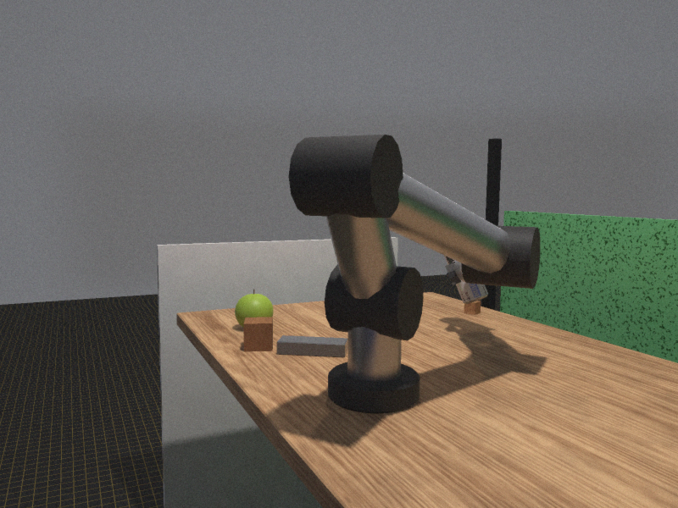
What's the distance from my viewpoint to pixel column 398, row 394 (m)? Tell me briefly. 0.74 m from the camera.
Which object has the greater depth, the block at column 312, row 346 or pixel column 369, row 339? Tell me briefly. The more distant is the block at column 312, row 346.
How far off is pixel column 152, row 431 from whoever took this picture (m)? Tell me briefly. The depth is 2.35 m.
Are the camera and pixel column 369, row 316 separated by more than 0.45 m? Yes.
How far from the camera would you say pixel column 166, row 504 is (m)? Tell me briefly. 1.56 m or so.
